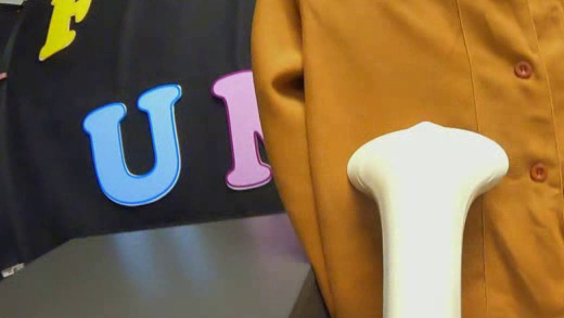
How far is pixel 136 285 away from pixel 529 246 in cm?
37.3

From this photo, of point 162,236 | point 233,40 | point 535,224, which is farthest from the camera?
point 233,40

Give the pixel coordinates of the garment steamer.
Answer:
(425, 289)

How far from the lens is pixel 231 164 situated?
0.859m

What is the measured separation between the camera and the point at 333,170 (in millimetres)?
275

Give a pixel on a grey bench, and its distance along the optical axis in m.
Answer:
[156,300], 0.281 m

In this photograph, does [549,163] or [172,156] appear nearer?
[549,163]

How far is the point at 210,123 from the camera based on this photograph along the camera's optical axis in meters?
0.857

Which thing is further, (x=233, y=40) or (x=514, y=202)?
(x=233, y=40)

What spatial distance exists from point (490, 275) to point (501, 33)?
9.54 inches

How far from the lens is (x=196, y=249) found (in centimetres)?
39.2

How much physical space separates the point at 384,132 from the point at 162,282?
0.847 feet

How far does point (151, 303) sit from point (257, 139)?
605 millimetres

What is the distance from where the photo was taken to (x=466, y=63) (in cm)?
25.4

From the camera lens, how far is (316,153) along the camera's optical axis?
28.2 centimetres

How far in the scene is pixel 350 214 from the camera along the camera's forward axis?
0.268 metres

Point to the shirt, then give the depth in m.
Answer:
(489, 72), 0.248 m

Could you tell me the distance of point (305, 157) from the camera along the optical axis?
28.9cm

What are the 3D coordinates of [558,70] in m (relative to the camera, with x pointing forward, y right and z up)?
(0.237, 0.228, 0.105)

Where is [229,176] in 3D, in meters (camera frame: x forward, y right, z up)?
(0.862, -0.129, -0.043)
